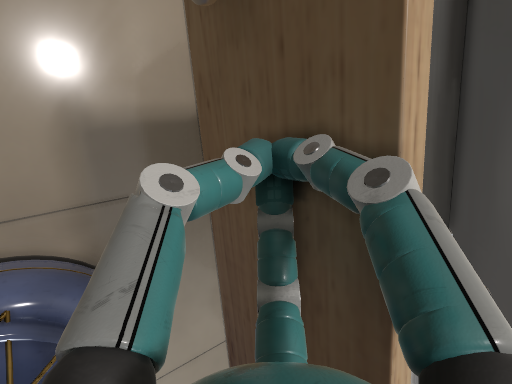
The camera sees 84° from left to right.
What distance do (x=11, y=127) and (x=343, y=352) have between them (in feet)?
2.56

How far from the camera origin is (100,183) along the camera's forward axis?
73.4 centimetres

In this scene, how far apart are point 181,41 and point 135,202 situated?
0.86 m

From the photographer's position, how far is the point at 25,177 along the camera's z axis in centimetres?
64.4

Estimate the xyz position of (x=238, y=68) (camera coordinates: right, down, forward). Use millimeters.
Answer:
(-10, -69, 158)

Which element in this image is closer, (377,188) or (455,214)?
(377,188)

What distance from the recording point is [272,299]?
0.379ft

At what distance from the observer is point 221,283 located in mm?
240

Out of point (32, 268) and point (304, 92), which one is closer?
point (304, 92)

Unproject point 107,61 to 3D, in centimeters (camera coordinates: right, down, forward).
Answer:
(-36.8, -32.3, 70.4)

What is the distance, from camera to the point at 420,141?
0.330 ft

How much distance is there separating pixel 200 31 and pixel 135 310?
0.18m

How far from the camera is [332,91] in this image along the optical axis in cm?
11.1

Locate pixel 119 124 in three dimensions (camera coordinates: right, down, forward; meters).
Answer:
(-0.355, -0.176, 0.740)

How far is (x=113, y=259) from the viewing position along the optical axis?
62 millimetres

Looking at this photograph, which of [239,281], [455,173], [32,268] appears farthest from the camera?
[32,268]

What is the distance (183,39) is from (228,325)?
0.80 meters

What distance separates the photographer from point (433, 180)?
1.275 feet

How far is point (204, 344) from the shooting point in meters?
1.00

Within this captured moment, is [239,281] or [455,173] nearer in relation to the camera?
[239,281]

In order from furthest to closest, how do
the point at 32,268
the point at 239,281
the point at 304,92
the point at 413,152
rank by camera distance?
the point at 32,268 > the point at 239,281 > the point at 304,92 > the point at 413,152

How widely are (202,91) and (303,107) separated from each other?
0.10 metres

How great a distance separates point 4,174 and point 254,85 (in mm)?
725
